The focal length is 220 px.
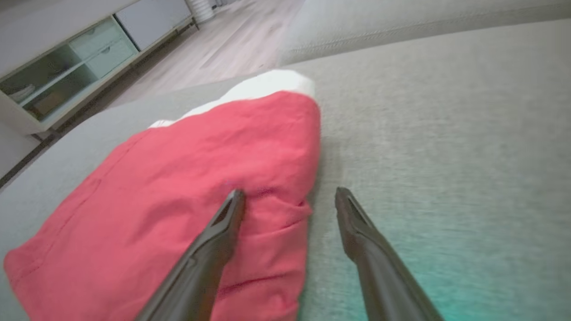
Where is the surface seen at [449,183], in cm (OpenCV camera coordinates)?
(8.1, 1.1, 10.8)

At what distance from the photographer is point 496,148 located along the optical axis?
11.3 cm

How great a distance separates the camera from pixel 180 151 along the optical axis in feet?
0.444

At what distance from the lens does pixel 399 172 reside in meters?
0.120

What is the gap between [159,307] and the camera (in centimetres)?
5.4

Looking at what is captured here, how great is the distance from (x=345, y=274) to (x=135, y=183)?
12.9 centimetres

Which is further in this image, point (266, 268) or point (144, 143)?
point (144, 143)

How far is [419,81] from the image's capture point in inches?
6.82

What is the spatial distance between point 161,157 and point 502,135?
19.7 centimetres

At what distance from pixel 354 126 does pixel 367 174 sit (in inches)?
1.72

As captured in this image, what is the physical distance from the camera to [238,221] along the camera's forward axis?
9.4 centimetres

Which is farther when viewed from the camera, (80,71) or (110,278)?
(80,71)

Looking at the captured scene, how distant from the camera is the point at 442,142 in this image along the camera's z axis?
0.125 m

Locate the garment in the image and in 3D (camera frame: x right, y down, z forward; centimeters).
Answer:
[177, 191], at (-5.6, 1.6, 11.4)

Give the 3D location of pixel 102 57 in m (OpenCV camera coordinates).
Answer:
(-1.408, -0.799, 1.730)

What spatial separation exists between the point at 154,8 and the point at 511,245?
2804mm

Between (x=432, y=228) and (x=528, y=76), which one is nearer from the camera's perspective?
(x=432, y=228)

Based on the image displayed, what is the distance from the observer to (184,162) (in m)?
0.128
